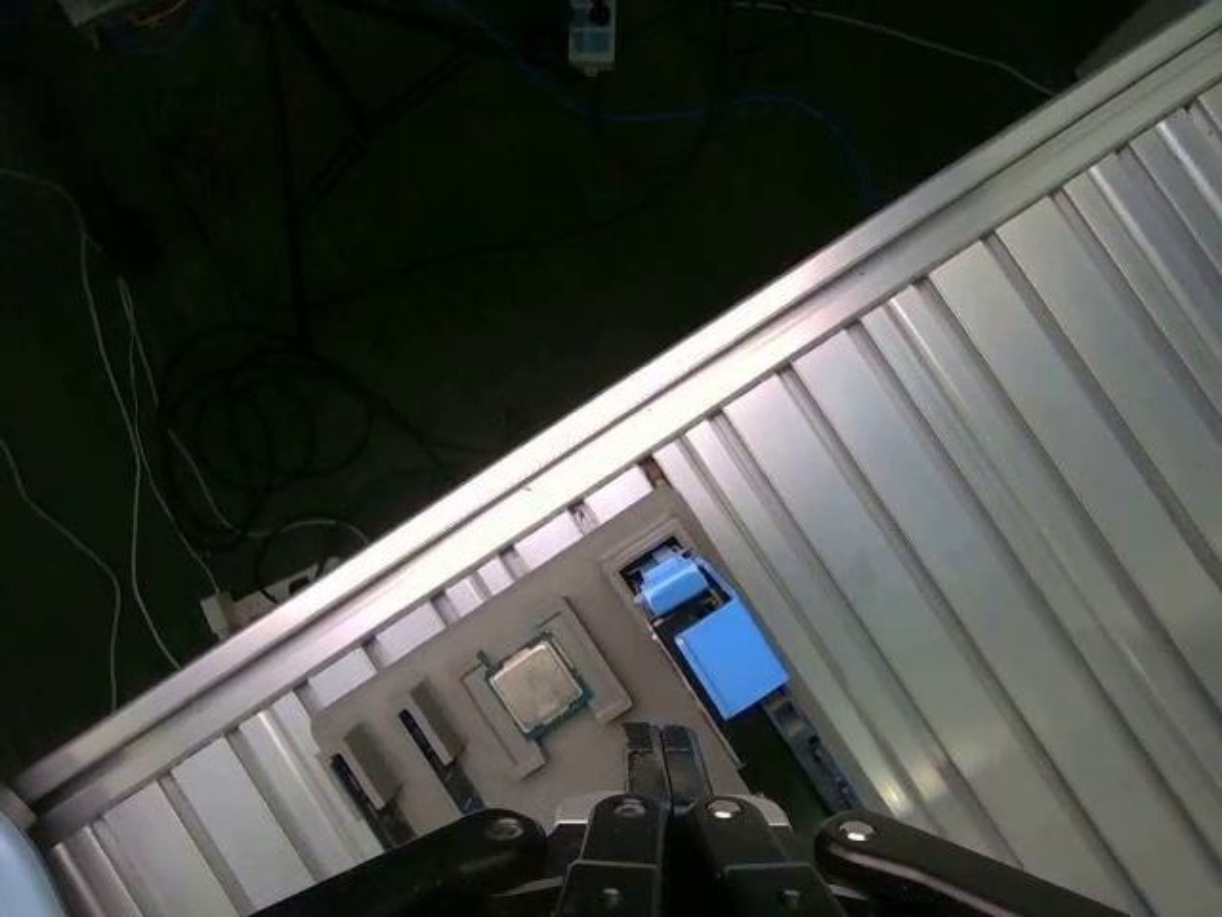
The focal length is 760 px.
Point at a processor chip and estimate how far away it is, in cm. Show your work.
Location: (537, 686)
Endpoints: (515, 656), (559, 719)
Size in pixels = √((559 - 515)² + (719 - 656)²) = 77 px
Actual size ≈ 3.5 cm
Distance from the camera = focal length × actual size / size in pixels = 760 × 3.5 / 77 = 34.5 cm
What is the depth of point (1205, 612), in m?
0.356
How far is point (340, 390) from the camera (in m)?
1.214
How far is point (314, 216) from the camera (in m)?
1.218
